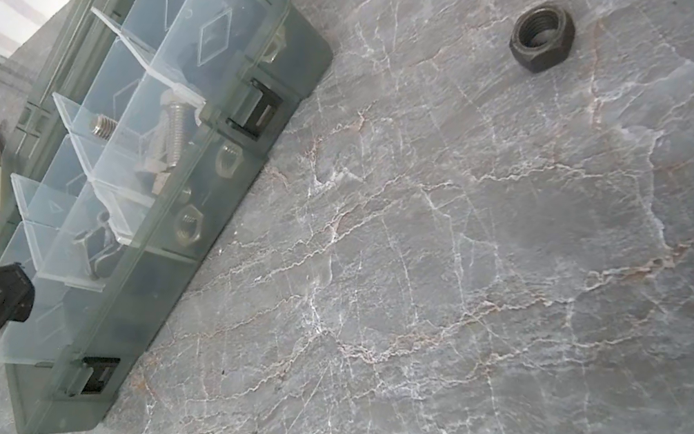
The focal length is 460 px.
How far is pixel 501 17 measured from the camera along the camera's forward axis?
0.22 meters

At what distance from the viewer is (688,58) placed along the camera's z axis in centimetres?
17.1

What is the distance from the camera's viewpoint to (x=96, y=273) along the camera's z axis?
0.32 meters

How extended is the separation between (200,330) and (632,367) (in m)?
0.23

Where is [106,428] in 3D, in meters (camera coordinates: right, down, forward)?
(-0.169, 0.140, 0.310)

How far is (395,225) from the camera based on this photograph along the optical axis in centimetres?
22.0

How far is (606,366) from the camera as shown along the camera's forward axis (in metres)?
0.15

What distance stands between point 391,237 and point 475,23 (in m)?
0.10

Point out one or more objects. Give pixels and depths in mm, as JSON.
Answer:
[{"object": "worktop", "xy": [588, 377], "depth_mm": 157}]

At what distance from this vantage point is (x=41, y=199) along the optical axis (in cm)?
33.9

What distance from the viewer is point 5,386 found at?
1.392ft

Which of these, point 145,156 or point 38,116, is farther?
point 38,116

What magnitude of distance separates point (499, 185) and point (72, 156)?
29.6cm

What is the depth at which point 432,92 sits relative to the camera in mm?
230

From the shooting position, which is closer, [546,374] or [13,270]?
[546,374]

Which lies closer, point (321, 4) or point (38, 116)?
point (321, 4)

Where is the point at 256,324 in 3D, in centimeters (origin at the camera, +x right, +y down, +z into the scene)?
(-5.0, 5.7, 25.4)

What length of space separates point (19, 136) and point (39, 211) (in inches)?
10.30
